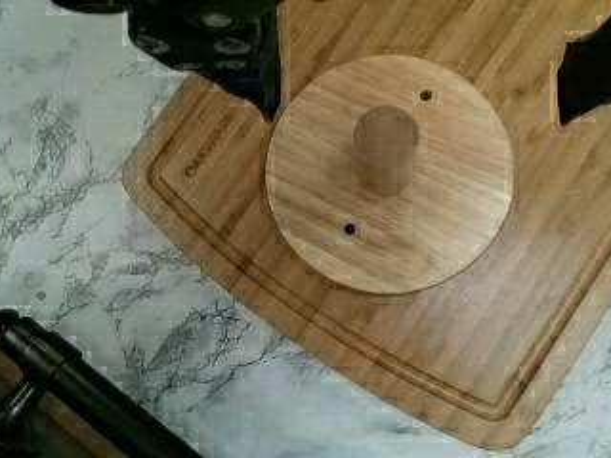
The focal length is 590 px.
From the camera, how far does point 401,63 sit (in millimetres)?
351

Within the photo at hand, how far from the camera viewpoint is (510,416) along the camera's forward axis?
0.34 meters

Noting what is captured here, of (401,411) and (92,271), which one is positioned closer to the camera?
(401,411)

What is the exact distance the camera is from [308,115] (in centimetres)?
35.2

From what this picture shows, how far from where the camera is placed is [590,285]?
0.34 metres

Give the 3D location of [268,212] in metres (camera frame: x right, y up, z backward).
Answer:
(-0.024, 0.010, -0.371)

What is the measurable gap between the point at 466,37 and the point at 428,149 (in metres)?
0.09

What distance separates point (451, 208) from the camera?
0.33 m

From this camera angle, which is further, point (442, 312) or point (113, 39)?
point (113, 39)

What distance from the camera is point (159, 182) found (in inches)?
15.11

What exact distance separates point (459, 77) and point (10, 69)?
0.32 meters

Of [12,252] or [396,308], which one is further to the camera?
[12,252]

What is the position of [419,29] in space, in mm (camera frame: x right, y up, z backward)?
(73, 128, -378)

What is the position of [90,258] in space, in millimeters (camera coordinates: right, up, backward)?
(-147, -20, -403)

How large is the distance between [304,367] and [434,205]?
13.0 centimetres

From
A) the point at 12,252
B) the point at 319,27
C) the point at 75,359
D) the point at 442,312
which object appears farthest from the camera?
the point at 12,252

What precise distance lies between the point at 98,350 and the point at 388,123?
9.79 inches

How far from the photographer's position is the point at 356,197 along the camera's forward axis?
342 millimetres

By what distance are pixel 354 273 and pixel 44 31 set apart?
0.967 feet

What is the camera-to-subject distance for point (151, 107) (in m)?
0.41

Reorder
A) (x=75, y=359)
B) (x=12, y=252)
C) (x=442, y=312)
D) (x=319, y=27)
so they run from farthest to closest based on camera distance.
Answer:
(x=12, y=252) > (x=319, y=27) > (x=442, y=312) > (x=75, y=359)

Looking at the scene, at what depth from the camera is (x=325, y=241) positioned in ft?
1.12
